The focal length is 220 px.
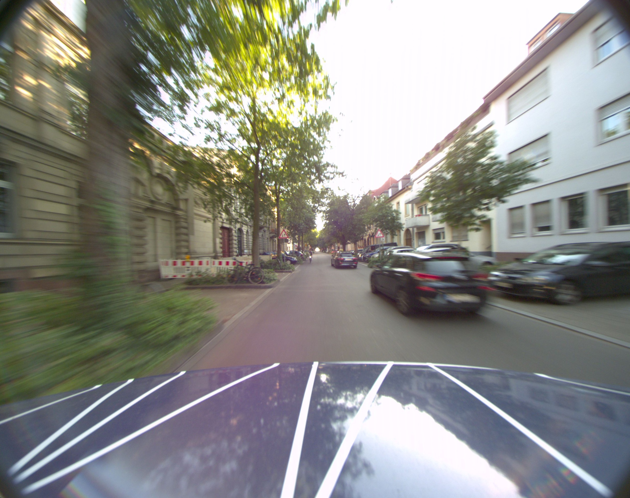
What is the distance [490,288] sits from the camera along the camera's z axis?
4.10 metres

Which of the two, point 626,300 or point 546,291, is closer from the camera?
point 546,291

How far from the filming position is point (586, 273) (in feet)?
17.8

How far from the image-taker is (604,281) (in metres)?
5.31

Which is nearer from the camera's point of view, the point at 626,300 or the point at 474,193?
the point at 626,300

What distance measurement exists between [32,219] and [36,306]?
496 cm

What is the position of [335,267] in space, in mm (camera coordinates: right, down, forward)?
(1629, 1330, 18516)

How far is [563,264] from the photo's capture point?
22.4 ft

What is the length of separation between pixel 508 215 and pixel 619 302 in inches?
344

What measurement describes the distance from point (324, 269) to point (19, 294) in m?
15.4

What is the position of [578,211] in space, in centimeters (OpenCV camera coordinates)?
(1606, -243, 1356)

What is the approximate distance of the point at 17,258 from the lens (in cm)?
619

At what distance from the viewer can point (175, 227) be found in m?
13.5

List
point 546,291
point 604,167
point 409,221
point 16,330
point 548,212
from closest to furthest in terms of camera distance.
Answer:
point 16,330 → point 546,291 → point 604,167 → point 548,212 → point 409,221

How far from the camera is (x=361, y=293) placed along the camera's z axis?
328 inches

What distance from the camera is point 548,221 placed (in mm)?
10913

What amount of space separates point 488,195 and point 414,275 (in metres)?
7.24

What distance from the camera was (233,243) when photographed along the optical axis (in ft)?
72.6

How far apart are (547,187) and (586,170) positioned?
1.58 meters

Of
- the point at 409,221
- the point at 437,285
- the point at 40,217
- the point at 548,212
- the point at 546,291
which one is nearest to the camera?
the point at 437,285

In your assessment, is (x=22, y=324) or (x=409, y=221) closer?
(x=22, y=324)

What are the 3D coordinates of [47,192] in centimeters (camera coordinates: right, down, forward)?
(-847, -186, 697)

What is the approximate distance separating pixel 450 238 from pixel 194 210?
20.2 metres
